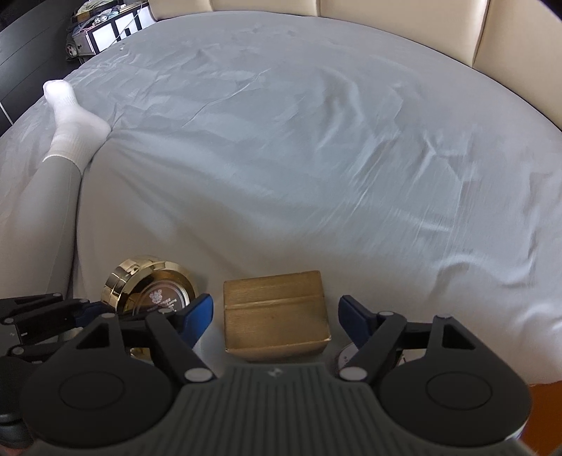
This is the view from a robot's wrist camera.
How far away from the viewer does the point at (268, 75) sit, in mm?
384 mm

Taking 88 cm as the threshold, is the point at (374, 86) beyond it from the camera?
no

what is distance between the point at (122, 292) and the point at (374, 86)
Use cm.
43.1 cm

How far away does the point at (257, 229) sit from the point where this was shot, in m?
0.233 m

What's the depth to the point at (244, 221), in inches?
9.3 in

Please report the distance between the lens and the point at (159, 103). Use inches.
14.7 in

